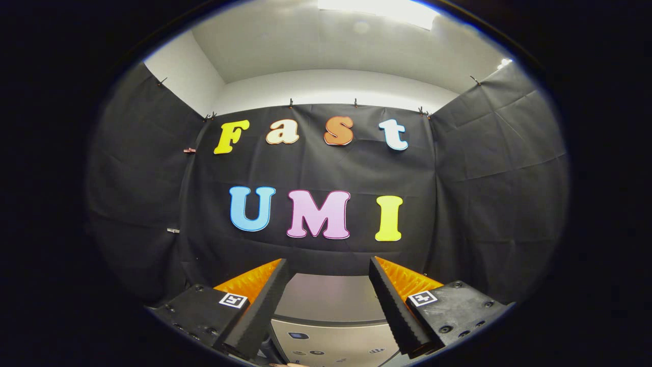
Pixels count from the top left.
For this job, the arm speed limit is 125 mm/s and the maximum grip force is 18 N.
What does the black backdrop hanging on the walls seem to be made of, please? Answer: Fabric, by the look of it.
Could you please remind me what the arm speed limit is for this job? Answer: The arm speed limit is 125 mm/s.
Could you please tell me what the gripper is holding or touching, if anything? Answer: Nothing; the jaws are open and empty.
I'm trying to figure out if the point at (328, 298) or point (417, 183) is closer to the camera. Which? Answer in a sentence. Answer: In the comparison between the point at (328, 298) and point (417, 183), the closer to the camera is the point at (328, 298).
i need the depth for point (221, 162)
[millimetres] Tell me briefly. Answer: Point (221, 162) appears at a camera distance of 1018 mm.
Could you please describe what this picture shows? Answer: A fisheye view from a gripper shows its two open jaws facing black curtains with colourful letters spelling "Fast UMI", with a pale surface below.
